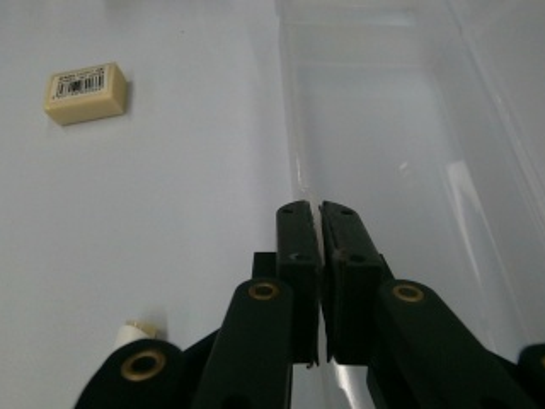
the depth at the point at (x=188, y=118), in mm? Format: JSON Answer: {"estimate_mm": 169}
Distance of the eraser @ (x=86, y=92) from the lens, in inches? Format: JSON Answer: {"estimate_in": 6.6}
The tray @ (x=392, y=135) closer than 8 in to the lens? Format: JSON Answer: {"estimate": true}
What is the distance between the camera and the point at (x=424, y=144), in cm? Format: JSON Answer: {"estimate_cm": 14.5}
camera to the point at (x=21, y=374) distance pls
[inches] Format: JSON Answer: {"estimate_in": 5.0}
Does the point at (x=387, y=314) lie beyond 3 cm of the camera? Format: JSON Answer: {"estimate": true}
